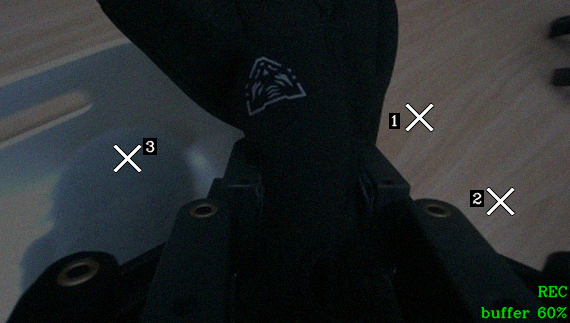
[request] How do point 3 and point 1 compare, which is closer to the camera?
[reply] point 3
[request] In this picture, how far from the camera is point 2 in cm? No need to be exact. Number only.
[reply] 30
